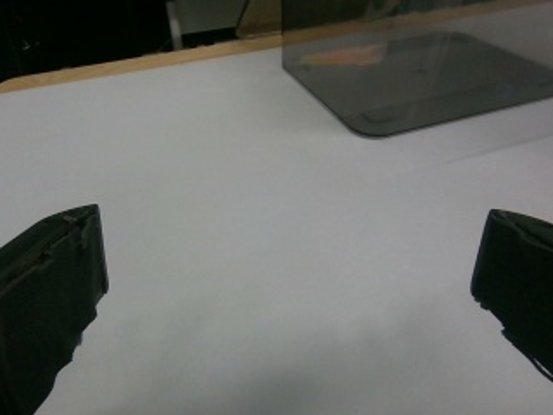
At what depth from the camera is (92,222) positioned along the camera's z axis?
7.8cm

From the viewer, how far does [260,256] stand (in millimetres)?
195

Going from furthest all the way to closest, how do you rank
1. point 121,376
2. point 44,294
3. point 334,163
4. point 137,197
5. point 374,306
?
1. point 334,163
2. point 137,197
3. point 374,306
4. point 121,376
5. point 44,294

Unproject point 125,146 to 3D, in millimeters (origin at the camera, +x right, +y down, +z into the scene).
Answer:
(-113, -46, 273)

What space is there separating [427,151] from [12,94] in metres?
0.37

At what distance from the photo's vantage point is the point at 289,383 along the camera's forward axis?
148mm

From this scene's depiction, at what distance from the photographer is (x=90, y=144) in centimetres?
27.4

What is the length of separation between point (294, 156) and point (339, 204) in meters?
0.06

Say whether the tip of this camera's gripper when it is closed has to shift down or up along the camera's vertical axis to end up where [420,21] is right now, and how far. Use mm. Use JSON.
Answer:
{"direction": "up", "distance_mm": 117}

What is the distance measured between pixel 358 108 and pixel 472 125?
93 mm

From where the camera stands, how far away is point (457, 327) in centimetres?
16.7

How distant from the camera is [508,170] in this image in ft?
0.82

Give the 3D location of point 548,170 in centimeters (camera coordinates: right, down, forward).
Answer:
(17.4, -2.4, 24.9)

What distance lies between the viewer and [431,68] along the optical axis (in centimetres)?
25.2

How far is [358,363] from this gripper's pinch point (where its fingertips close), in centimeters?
7.5

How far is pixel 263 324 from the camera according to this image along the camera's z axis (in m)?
0.17

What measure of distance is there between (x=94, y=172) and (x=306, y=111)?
16.9cm

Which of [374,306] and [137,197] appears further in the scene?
[137,197]

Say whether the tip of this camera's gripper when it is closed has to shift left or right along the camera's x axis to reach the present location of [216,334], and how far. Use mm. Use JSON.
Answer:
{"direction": "left", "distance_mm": 29}

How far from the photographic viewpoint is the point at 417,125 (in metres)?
0.28

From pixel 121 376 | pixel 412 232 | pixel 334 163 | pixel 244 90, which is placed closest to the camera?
pixel 121 376

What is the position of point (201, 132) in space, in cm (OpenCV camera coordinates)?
(-5.8, -5.8, 28.6)

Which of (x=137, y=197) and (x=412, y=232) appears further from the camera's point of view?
(x=137, y=197)

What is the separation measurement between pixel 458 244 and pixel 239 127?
6.83 inches

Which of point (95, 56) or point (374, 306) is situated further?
point (95, 56)

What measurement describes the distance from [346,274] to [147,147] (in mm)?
171

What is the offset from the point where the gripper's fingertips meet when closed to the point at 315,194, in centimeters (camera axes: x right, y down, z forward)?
(2.1, -1.6, 11.8)
